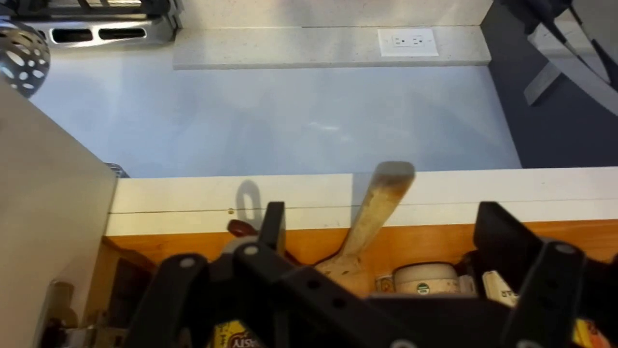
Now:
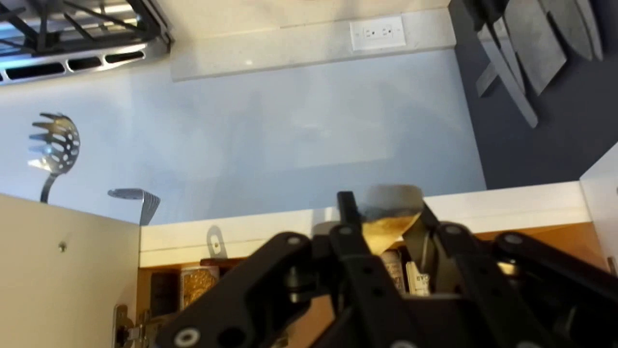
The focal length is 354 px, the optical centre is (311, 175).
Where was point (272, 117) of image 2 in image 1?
[287, 115]
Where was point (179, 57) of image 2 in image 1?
[185, 44]
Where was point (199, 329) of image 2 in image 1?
on the gripper
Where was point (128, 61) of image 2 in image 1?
[124, 39]
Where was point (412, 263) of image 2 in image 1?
[493, 272]
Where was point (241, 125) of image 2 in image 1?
[250, 121]
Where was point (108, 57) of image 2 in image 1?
[102, 31]
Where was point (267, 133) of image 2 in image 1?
[279, 132]
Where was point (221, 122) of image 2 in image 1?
[226, 116]
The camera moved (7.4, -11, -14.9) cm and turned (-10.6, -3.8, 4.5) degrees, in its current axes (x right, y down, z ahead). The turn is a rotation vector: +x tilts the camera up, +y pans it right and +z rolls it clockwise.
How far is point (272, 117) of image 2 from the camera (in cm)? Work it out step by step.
In image 1: (287, 115)
Lens distortion: small
Corrected for the turn = (287, 115) rotated by (10.6, 3.8, -4.5) degrees = (302, 46)
Disparity in y = 46 - 117 = -71 px
Pixels from centre = 46 - 175 = -129 px
Depth = (focal length * move down - pixels from centre * move ahead) / disparity = (354 * (-11) - (-129) * (-14.9)) / (-71) = (-3894 - 1922.1) / (-71) = -5816.1 / (-71) = 81.9 cm
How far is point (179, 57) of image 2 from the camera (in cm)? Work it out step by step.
In image 1: (185, 44)
Lens distortion: small
Corrected for the turn = (185, 44) rotated by (10.6, 3.8, -4.5) degrees = (188, -22)
Disparity in y = -22 - 57 = -79 px
Pixels from centre = -22 - 175 = -197 px
Depth = (focal length * move down - pixels from centre * move ahead) / disparity = (354 * (-11) - (-197) * (-14.9)) / (-79) = (-3894 - 2935.3) / (-79) = -6829.3 / (-79) = 86.4 cm
